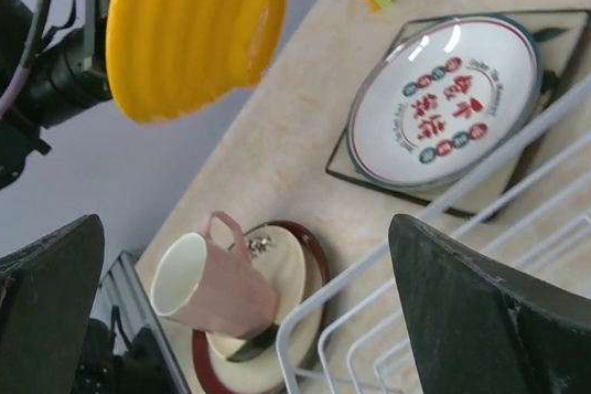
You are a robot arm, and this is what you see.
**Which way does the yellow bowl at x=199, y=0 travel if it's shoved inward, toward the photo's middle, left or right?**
right

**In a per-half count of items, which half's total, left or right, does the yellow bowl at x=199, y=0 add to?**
left

